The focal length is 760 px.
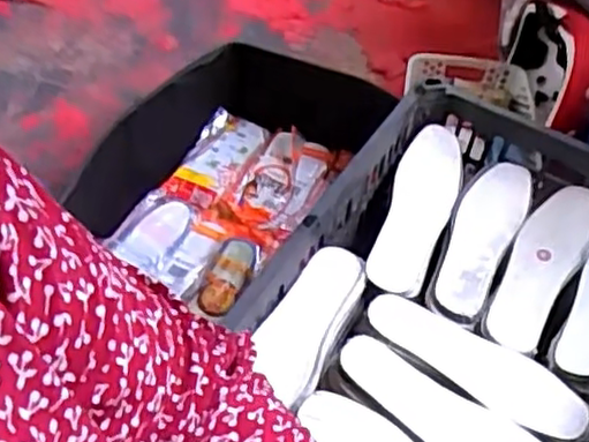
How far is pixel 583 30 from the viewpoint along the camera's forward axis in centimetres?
115.9

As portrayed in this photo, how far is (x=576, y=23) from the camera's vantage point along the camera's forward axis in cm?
116.5

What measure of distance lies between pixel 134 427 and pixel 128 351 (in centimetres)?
3.1

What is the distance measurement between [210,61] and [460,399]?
0.595 metres

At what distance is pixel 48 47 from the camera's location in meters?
1.363

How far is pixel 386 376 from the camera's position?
722mm

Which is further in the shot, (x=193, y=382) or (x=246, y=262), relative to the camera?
(x=246, y=262)

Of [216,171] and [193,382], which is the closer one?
[193,382]

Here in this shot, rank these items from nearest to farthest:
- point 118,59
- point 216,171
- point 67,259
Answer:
point 67,259 < point 216,171 < point 118,59

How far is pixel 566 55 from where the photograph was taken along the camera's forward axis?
1.169 meters

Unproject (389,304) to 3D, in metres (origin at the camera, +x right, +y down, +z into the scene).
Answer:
(0.096, 0.085, 0.777)

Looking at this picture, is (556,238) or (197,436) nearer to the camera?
(197,436)

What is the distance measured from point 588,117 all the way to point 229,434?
947 mm

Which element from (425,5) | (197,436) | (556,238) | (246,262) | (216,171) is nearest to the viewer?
(197,436)

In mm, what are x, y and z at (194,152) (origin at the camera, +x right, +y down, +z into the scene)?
(-150, -101, 1142)

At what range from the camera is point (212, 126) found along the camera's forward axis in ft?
3.886

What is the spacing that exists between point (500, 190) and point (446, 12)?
2.390 ft

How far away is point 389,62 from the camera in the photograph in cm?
138.4

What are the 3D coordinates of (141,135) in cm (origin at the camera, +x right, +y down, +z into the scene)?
(-21.1, -11.7, 105.0)

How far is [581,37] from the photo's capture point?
116.3 centimetres

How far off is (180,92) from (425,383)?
1.820 feet

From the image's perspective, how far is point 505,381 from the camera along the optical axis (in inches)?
28.58

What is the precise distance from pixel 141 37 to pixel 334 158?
531 mm
